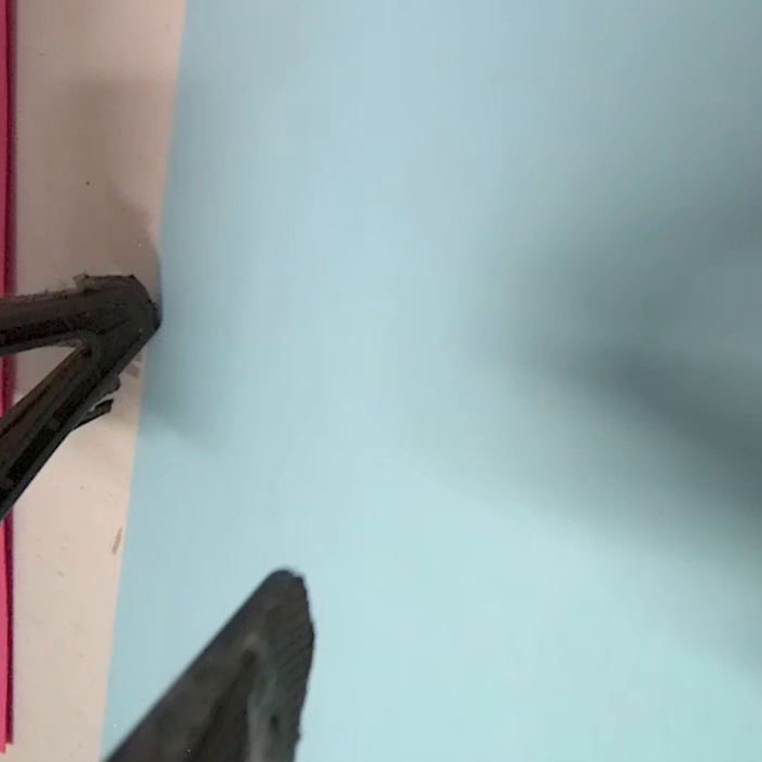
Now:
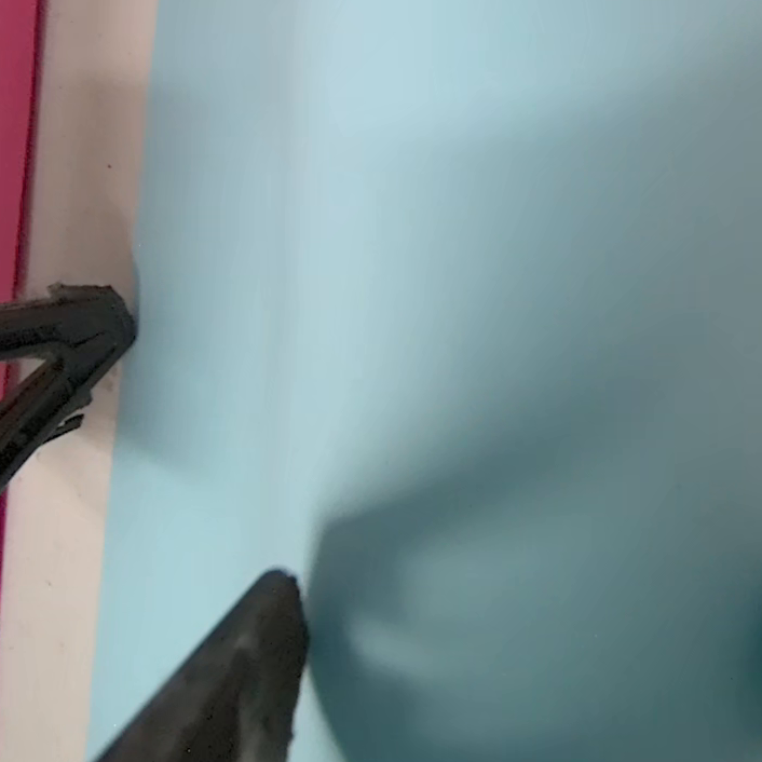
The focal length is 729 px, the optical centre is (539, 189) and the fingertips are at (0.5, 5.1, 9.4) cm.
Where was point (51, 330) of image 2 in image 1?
[78, 319]
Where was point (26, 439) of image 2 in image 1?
[58, 424]
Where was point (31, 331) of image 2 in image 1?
[59, 321]
